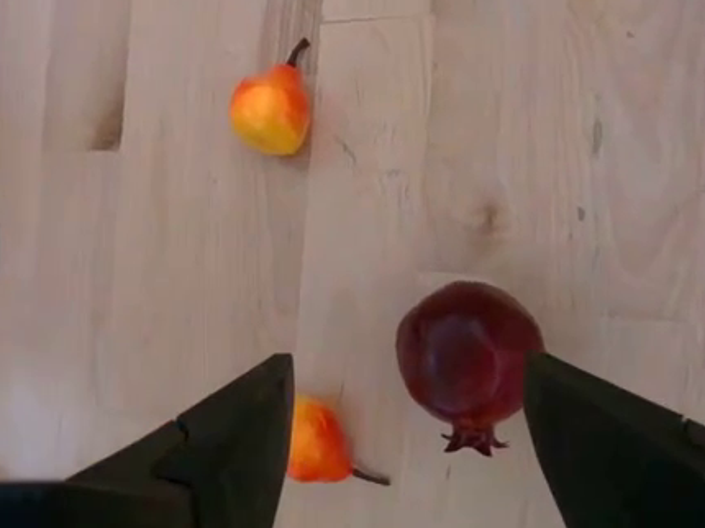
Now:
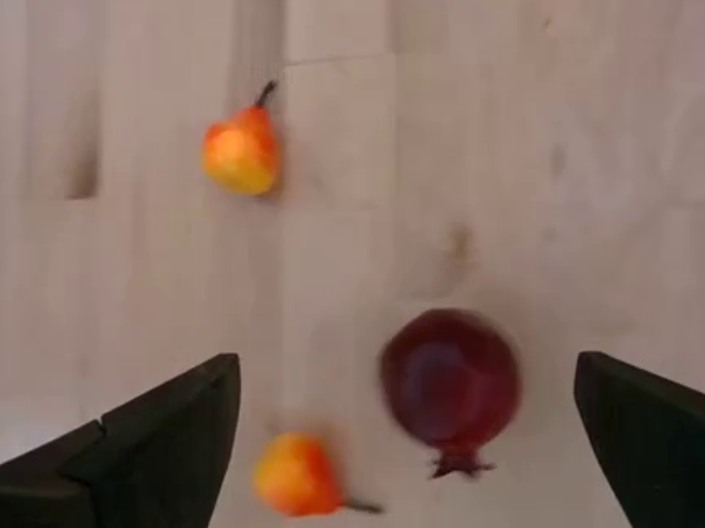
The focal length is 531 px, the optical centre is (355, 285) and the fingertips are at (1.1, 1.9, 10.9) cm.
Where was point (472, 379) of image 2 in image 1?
[492, 355]
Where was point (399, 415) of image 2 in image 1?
[414, 387]
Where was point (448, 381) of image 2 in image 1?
[468, 355]
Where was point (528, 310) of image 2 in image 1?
[553, 289]
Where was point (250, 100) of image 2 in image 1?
[281, 57]
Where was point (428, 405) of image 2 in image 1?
[446, 379]
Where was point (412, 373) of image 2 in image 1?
[432, 344]
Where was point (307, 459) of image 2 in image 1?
[317, 424]
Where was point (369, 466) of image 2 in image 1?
[381, 436]
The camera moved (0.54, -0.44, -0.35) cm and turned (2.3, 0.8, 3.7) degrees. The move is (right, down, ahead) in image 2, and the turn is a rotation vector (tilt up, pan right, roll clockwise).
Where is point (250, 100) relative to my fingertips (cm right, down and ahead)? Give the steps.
Same point in image 1: (281, 57)
Lens distortion: small, but there's too little parallax to triangulate reliably
Depth by eye ≈ 22.6 cm
Right of the camera = (x - centre x) * depth / focal length = (250 - 355) * 22.6 / 531 = -4.5 cm
Down from the camera = (y - centre y) * depth / focal length = (100 - 285) * 22.6 / 531 = -7.9 cm
Offset = (right, down, depth) - fingertips = (-4.5, -7.9, 22.6) - (1.1, 1.9, 10.9) = (-5.6, -9.8, 11.7) cm
Between the fingers? no
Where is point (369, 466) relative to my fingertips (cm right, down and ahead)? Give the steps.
Same point in image 1: (381, 436)
Lens distortion: small
Without the rotation = (381, 436) rotated by (-2.3, -0.8, -3.7) degrees = (384, 457)
Shift in x = 384 - 369 = 15 px
Pixels from centre = 384 - 355 = 29 px
Depth = (focal length * move right - pixels from centre * move ahead) / shift = (531 * 0.54 - 29 * (-0.35)) / 15 = (286.74 - (-10.15)) / 15 = 296.89 / 15 = 19.8 cm
Right of the camera = (x - centre x) * depth / focal length = (369 - 355) * 19.8 / 531 = 0.5 cm
Down from the camera = (y - centre y) * depth / focal length = (466 - 285) * 19.8 / 531 = 6.7 cm
Offset = (right, down, depth) - fingertips = (0.5, 6.7, 19.8) - (1.1, 1.9, 10.9) = (-0.6, 4.8, 8.9) cm
Between the fingers? no
